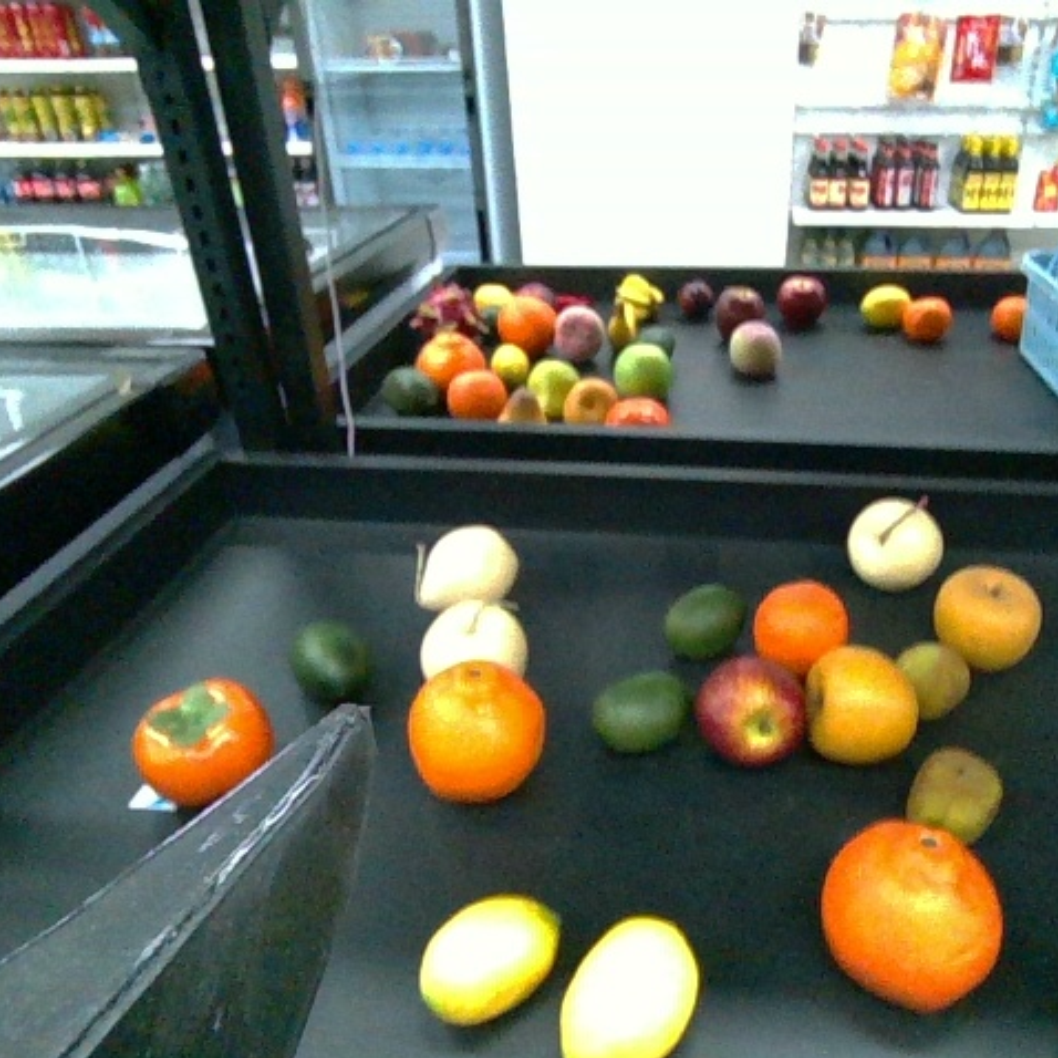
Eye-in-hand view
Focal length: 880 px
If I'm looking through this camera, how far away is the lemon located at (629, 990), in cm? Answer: 46 centimetres
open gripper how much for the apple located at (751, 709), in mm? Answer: 80 millimetres
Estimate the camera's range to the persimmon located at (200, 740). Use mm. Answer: 595 millimetres
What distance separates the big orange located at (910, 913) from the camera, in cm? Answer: 47 centimetres
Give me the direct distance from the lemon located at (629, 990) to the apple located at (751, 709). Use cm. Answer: 23 centimetres
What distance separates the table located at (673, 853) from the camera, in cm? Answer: 59 centimetres
